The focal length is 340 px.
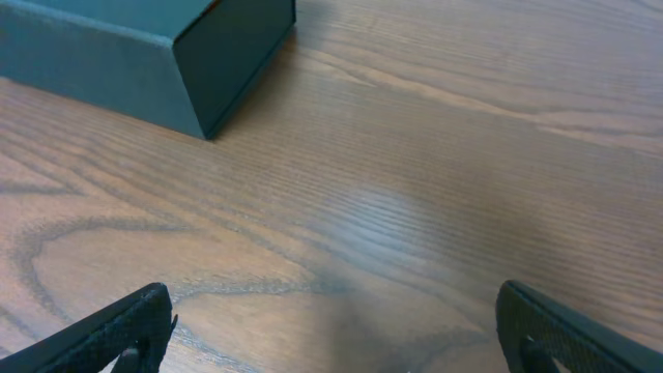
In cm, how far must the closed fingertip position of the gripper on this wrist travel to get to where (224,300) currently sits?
11.9

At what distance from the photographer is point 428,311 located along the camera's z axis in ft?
0.632

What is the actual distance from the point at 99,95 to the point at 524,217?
32.3 cm

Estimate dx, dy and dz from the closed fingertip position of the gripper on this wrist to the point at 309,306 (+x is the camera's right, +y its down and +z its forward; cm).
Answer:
(-1.1, 3.5, 9.8)

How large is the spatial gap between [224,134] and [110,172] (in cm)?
8.4

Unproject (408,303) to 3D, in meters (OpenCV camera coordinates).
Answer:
(0.047, 0.069, 0.195)

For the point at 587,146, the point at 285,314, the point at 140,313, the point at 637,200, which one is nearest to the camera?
the point at 140,313

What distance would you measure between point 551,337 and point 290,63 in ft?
0.969

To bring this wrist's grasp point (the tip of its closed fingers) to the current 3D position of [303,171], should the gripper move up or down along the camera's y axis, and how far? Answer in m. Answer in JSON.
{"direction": "up", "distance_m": 0.045}

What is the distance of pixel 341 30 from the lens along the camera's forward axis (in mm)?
347

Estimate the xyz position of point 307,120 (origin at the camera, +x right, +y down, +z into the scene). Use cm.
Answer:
(-1.7, -5.2, 27.4)

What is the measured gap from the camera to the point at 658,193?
0.245 m

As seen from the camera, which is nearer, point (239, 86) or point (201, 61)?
point (201, 61)

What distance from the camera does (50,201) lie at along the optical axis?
22.5cm

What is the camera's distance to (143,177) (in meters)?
0.238

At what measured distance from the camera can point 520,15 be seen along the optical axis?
37.7 centimetres

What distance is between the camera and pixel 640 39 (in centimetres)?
35.6

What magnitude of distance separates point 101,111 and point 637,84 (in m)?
0.480

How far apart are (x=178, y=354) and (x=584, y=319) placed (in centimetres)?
18.1

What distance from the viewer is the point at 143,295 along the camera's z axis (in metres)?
0.083

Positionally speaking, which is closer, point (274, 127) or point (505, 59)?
point (274, 127)

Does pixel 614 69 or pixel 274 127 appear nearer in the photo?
pixel 274 127

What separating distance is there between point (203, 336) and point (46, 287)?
99mm

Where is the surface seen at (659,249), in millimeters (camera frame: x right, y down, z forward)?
(218, 42, 219)

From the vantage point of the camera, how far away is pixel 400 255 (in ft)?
0.693

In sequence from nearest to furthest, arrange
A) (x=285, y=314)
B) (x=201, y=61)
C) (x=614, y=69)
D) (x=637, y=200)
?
(x=285, y=314), (x=201, y=61), (x=637, y=200), (x=614, y=69)

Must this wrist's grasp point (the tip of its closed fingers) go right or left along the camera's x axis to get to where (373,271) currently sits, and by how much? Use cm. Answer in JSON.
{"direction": "right", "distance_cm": 2.7}
